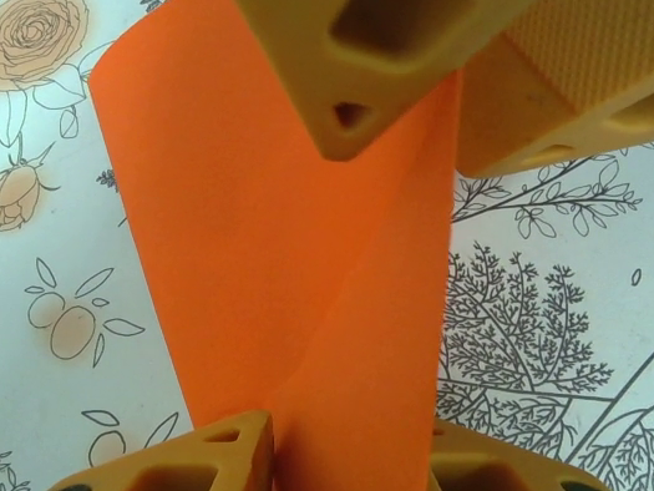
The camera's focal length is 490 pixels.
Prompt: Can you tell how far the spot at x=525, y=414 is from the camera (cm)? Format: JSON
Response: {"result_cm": 9.9}

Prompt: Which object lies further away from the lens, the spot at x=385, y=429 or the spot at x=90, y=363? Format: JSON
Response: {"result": "spot at x=90, y=363"}

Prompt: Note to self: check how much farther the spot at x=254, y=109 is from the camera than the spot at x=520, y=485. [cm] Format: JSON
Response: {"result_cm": 5.7}

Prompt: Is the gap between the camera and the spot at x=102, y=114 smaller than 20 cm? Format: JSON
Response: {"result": true}

